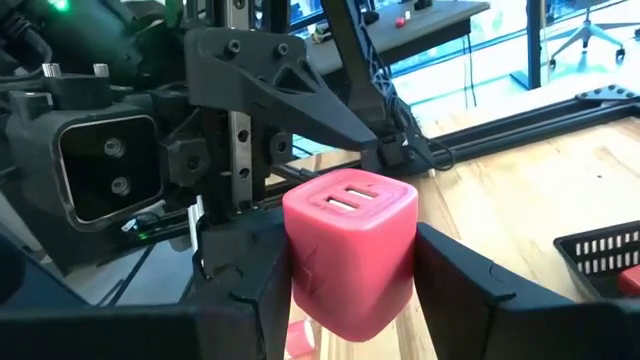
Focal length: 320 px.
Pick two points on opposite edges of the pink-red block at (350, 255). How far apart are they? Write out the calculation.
True span ~ 5.4 cm
Endpoints: (350, 168), (350, 341)
Span in the image = 341 - 168 = 173 px
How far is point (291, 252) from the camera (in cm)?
9.4
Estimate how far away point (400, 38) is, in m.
0.832
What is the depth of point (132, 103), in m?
0.149
